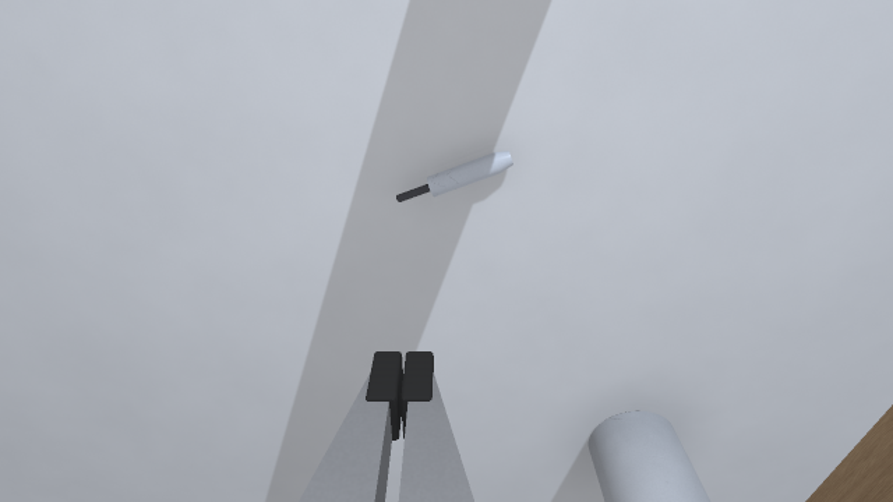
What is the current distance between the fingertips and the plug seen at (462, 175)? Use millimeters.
Approx. 121mm

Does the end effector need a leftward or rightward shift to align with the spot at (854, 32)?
Right

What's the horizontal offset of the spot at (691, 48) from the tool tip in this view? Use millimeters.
Right: 116mm

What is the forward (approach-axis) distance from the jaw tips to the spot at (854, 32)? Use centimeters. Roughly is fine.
Approx. 13cm

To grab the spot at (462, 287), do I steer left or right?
Right

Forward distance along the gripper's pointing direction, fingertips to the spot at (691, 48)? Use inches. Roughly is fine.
Approx. 5in

